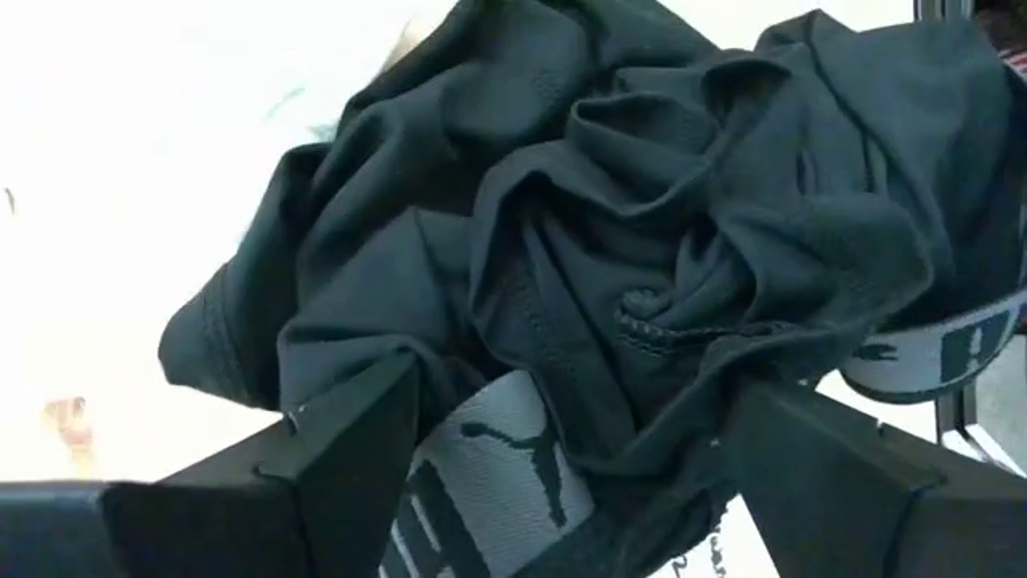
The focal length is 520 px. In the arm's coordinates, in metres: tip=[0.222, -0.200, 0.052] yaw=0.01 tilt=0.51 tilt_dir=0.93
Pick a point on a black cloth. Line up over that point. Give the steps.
Black cloth: at (740, 185)
Going straight down, the gripper lands at: (565, 385)
Gap right in the image ≈ 0.026 m
Gap up in the image ≈ 0.039 m
Image right, in the arm's axes = (cos(yaw), sin(yaw)) = (cos(0.01), sin(0.01)) = (1.000, 0.010)
Image up, in the arm's axes = (-sin(yaw), cos(yaw)) = (-0.010, 1.000)
Move = gap right × image right + gap up × image up = 0.026 × (1.000, 0.010) + 0.039 × (-0.010, 1.000) = (0.026, 0.039) m
New position = tip + move = (0.222, -0.200) + (0.026, 0.039) = (0.248, -0.161) m
Length of the move = √(0.026² + 0.039²) = 0.047 m
Lined up already (within 0.02 m)? 0.047 ≥ 0.02, so no
